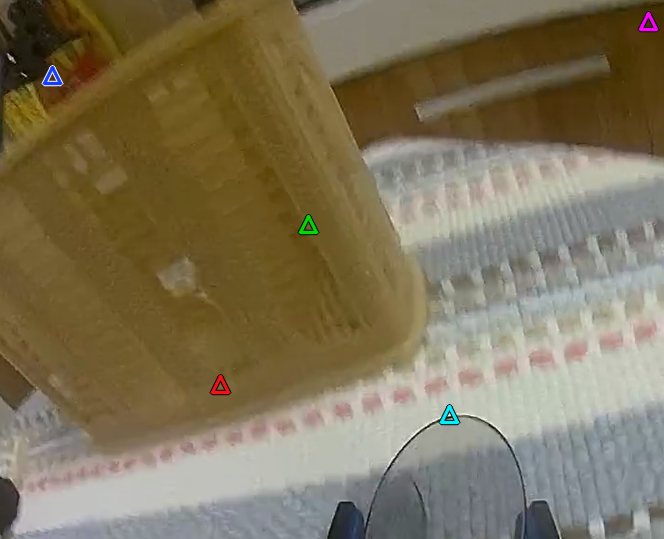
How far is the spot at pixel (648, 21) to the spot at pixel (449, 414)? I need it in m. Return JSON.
{"answer_m": 0.326}
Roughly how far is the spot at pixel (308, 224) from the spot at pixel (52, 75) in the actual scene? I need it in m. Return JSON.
{"answer_m": 0.787}
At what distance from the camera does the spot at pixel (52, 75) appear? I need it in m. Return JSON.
{"answer_m": 0.781}
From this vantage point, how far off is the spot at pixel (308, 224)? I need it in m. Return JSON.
{"answer_m": 0.190}
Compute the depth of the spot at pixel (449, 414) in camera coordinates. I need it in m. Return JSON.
{"answer_m": 0.190}
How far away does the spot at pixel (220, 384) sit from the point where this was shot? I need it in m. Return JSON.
{"answer_m": 0.231}
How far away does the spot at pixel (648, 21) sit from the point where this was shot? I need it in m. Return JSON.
{"answer_m": 0.338}
